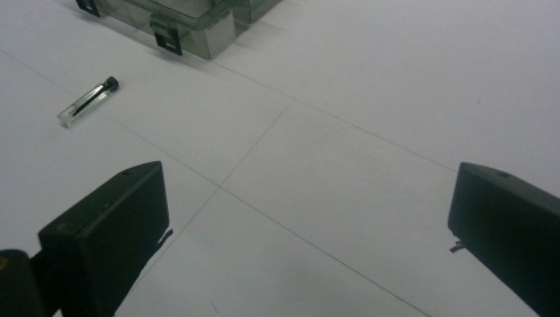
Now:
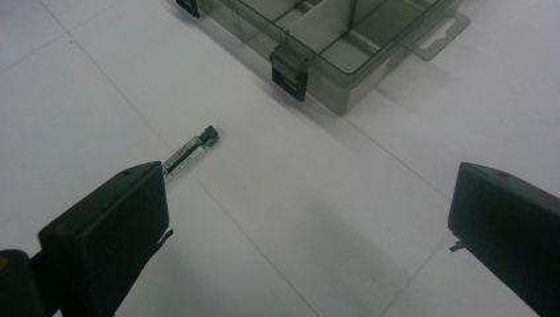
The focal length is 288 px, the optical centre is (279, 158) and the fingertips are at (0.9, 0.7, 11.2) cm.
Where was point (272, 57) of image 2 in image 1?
[152, 25]
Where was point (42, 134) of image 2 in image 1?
out of view
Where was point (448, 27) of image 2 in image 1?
out of view
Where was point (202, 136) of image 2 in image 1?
[105, 83]
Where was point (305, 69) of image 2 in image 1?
[174, 26]
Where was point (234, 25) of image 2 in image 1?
[128, 18]
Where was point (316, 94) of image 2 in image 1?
[191, 50]
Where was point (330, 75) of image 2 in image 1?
[188, 24]
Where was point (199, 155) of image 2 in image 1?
[104, 99]
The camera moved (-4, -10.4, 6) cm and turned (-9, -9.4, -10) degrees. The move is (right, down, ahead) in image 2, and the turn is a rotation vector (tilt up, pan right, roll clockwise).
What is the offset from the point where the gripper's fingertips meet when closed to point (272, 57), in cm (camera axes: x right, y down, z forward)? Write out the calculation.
In image 1: (152, 25)
Lens distortion: small
Without the rotation = (152, 25) rotated by (9, 9.4, 10) degrees = (225, -43)
Disparity in y = -43 − 57 = -100 px
Pixels from centre = -43 − 158 = -201 px
Depth = (focal length × move down − pixels from centre × move ahead) ÷ disparity = (288 × (-10.4) − (-201) × 6) ÷ (-100) = (-2995.2 − (-1206)) ÷ (-100) = -1789.2 ÷ (-100) = 17.9 cm
Right of the camera = (x − centre x) × depth ÷ focal length = (272 − 279) × 17.9 ÷ 288 = -0.4 cm
Down from the camera = (y − centre y) × depth ÷ focal length = (57 − 158) × 17.9 ÷ 288 = -6.3 cm
From the fingertips = (right, down, depth) − fingertips = (-0.4, -6.3, 17.9) − (0.9, 0.7, 11.2) = (-1.3, -7.0, 6.7) cm
Is that point where the fingertips would close? no
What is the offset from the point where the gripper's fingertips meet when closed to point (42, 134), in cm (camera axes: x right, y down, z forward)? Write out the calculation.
In image 1: out of view, so can't triangulate
Estimated depth ≈ 19.7 cm
Right of the camera ≈ -16.4 cm
Down from the camera ≈ -1.7 cm
From the fingertips = (right, down, depth) − fingertips = (-16.4, -1.7, 19.7) − (0.9, 0.7, 11.2) = (-17.3, -2.4, 8.5) cm
Is that point where the fingertips would close? no
